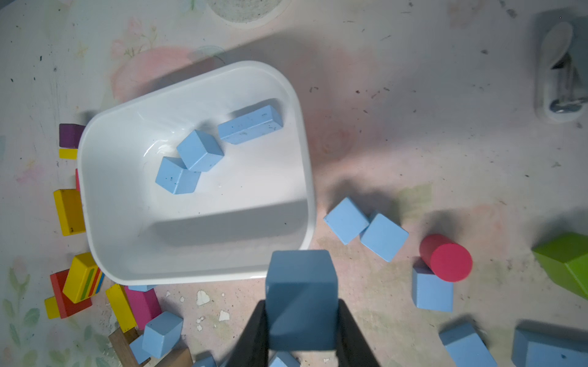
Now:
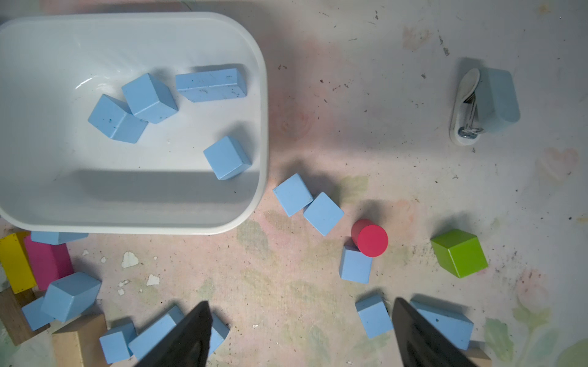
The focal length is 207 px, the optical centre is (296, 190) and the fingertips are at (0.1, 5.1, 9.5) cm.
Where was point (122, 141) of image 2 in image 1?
[182, 193]
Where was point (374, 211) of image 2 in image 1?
[445, 223]
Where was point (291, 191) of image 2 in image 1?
[344, 216]
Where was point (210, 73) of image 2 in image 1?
[247, 115]
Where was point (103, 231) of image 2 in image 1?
[180, 281]
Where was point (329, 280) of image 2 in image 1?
[401, 308]
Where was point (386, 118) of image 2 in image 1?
[443, 113]
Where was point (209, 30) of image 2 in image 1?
[240, 78]
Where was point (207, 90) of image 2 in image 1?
[246, 132]
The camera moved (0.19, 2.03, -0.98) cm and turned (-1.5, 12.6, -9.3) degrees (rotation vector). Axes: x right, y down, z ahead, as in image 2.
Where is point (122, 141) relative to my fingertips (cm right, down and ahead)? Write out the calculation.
Same point in image 1: (182, 193)
Lens distortion: small, but non-square pixels can throw off triangulation
Depth by eye ≈ 21.9 cm
Right of the camera ≈ -18.6 cm
Down from the camera ≈ -4.9 cm
Offset = (right, down, depth) − fingertips = (-18.6, -4.9, 21.9) − (0.1, 5.1, 9.5) = (-18.7, -10.0, 12.4) cm
Would the fingertips close on that exact spot? no
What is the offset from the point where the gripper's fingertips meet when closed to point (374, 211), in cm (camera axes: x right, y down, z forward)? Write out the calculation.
Same point in image 1: (445, 223)
Lens distortion: small
Corrected for the turn = (445, 223) rotated by (1.5, -12.6, 9.3) degrees = (378, 231)
Disparity in y = 231 − 211 = 20 px
Pixels from centre = 231 − 190 = 41 px
Depth = (focal length × move down − pixels from centre × move ahead) ÷ disparity = (207 × 2.03 − 41 × (-0.98)) ÷ 20 = (420.21 − (-40.18)) ÷ 20 = 460.39 ÷ 20 = 23.0 cm
Right of the camera = (x − centre x) × depth ÷ focal length = (374 − 296) × 23.0 ÷ 207 = 8.7 cm
Down from the camera = (y − centre y) × depth ÷ focal length = (211 − 190) × 23.0 ÷ 207 = 2.3 cm
Offset = (right, down, depth) − fingertips = (8.7, 2.3, 23.0) − (0.1, 5.1, 9.5) = (8.6, -2.8, 13.5) cm
Would the fingertips close on that exact spot? no
